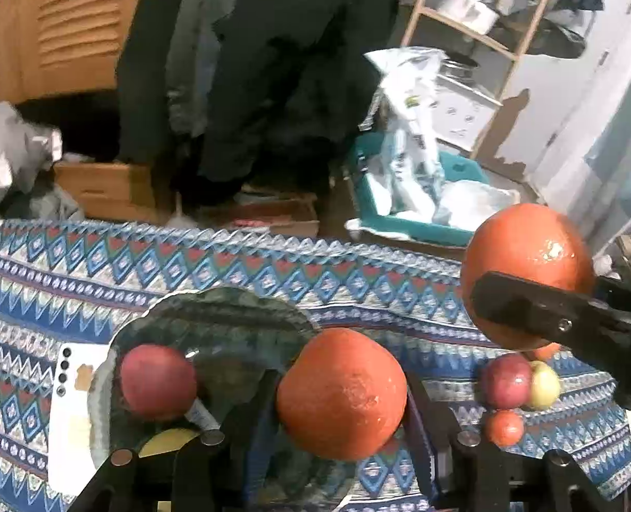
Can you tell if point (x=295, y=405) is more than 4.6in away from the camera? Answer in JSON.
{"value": false}

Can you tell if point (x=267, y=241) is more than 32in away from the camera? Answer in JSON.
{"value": false}

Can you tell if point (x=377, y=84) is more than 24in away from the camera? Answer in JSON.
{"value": false}

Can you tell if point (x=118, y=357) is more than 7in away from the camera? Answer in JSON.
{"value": true}

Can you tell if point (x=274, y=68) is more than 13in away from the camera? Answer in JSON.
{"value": true}

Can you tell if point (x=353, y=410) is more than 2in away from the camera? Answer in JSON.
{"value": true}

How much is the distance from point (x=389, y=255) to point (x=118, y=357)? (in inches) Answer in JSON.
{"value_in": 13}

